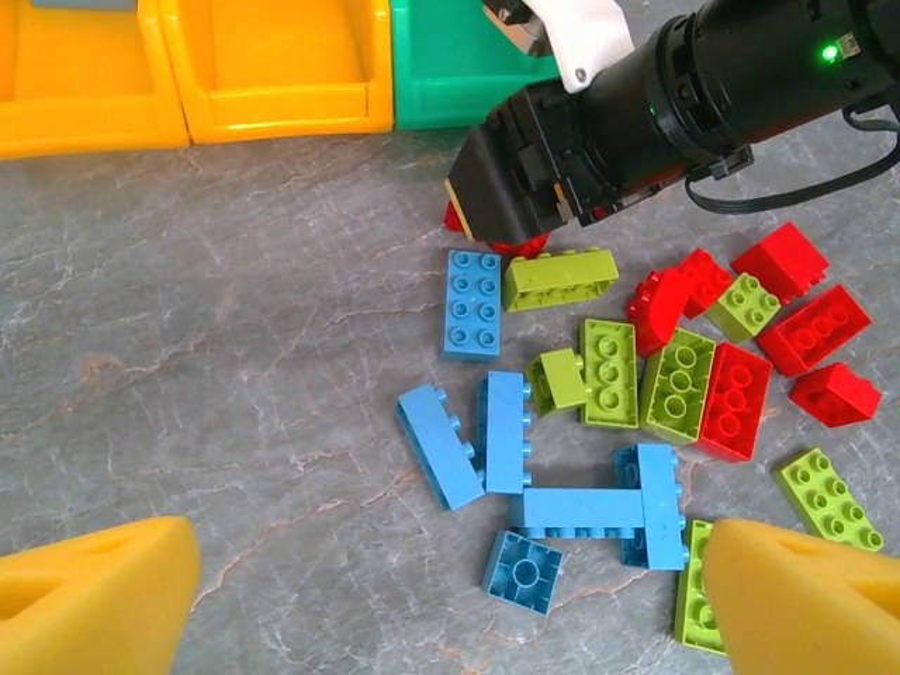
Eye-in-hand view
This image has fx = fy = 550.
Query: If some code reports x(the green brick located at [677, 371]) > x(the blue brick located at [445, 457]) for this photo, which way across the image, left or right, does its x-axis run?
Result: Right.
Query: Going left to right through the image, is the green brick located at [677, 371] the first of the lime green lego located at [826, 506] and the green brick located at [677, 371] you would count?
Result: Yes.
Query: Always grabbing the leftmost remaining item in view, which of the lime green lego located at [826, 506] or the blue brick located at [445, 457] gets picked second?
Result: The lime green lego.
